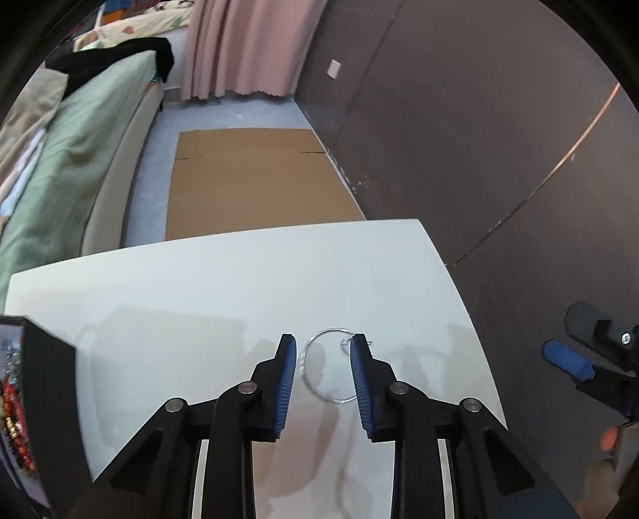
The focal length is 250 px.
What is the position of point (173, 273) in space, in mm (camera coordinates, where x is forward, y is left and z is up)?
(150, 104, 3)

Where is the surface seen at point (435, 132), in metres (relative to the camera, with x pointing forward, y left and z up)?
(0.531, -0.312, 0.395)

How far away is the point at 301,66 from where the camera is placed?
3.450 ft

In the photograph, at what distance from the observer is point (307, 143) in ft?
3.451

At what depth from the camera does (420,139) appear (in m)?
0.585

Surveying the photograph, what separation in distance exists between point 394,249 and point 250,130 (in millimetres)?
1118

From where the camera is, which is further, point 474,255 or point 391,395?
point 474,255

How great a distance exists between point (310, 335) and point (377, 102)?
2.868 feet

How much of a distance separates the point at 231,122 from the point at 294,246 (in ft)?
3.903

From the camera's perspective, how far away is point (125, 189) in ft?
1.643

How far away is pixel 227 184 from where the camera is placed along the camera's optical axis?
792 mm

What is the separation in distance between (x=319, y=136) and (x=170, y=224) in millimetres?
842

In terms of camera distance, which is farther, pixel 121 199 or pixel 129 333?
pixel 121 199

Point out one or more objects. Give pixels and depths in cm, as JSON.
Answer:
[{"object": "white table", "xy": [224, 279], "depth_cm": 16.0}]

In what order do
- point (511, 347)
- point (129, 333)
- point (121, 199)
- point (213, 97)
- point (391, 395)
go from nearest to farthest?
point (391, 395)
point (129, 333)
point (511, 347)
point (121, 199)
point (213, 97)

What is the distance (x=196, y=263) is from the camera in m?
0.159

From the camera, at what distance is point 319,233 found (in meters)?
0.202

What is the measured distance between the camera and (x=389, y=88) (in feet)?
2.049
